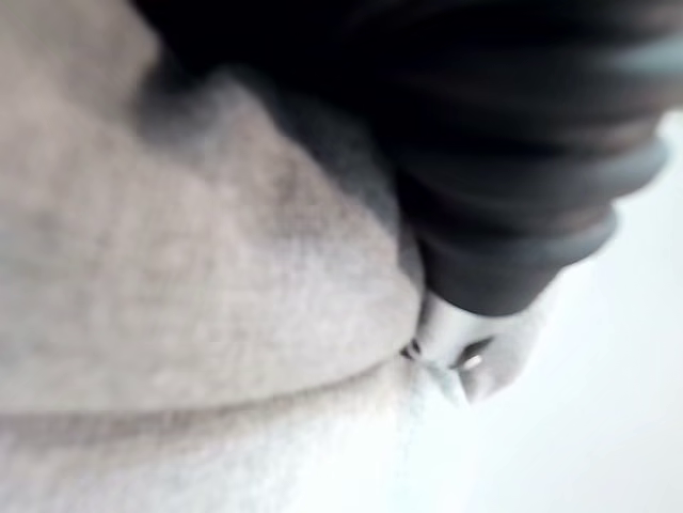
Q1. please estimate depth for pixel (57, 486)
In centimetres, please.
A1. 4.6 cm

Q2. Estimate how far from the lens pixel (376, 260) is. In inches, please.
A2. 2.8 in

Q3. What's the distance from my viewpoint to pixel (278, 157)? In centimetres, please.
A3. 6.3 cm

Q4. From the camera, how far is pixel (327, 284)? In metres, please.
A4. 0.065 m

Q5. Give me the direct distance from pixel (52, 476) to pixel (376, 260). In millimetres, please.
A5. 63 mm

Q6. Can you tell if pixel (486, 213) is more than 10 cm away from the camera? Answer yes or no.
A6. No

